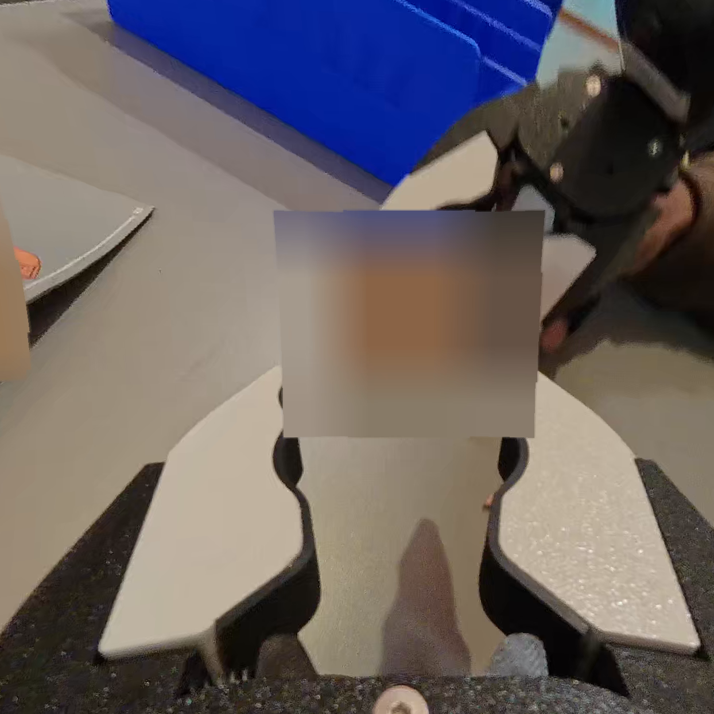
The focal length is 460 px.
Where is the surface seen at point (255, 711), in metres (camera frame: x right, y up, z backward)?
(-0.011, -0.039, -0.048)

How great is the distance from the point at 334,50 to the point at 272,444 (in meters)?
0.297

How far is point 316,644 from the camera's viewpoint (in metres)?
0.144

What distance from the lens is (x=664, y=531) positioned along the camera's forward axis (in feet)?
0.222

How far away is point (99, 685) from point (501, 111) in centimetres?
25.2

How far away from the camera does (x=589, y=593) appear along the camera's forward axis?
6.0 cm

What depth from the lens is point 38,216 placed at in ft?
0.765

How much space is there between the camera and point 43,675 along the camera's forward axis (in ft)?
0.190

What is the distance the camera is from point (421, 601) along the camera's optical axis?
0.160 m

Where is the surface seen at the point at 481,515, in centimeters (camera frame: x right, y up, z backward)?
(5.5, -6.9, -18.9)

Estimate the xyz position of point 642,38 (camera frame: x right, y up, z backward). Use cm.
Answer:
(10.1, 11.0, -16.3)

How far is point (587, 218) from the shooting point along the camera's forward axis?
0.211 metres

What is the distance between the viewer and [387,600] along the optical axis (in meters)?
0.157

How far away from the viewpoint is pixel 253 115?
0.362 meters
